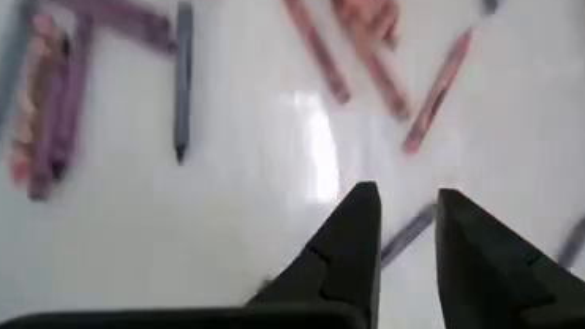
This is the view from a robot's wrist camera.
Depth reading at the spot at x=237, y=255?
31 cm.
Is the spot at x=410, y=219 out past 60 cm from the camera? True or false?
False.
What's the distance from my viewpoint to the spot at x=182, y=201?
30 cm.
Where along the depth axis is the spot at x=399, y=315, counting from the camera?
31 cm.
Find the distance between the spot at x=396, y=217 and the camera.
32 cm.
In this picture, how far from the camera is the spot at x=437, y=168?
32 cm.
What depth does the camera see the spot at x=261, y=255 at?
31 cm.
